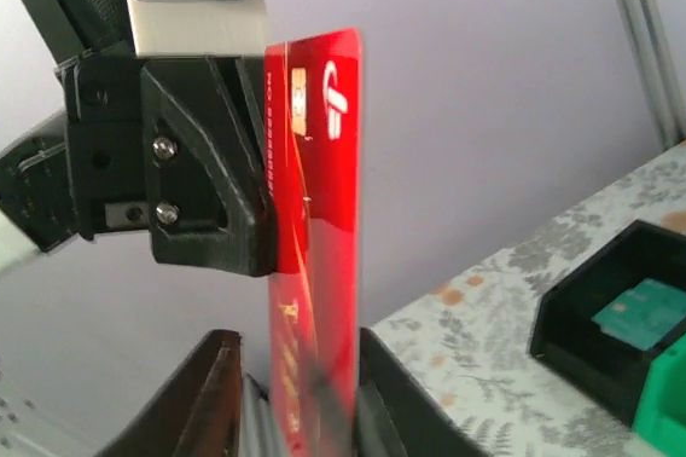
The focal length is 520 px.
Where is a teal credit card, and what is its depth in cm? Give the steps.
Pixel: (651, 306)
Edge pixels: (614, 338), (675, 288)
Size in pixels = sqrt((675 - 614)**2 + (338 - 288)**2) = 79 px
Real size ~ 8.3 cm
Distance from the camera = focal length * real size / size in pixels = 520 * 8.3 / 79 = 54.6 cm
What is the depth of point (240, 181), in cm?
11.4
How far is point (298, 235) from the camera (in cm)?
9.5
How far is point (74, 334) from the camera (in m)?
0.712
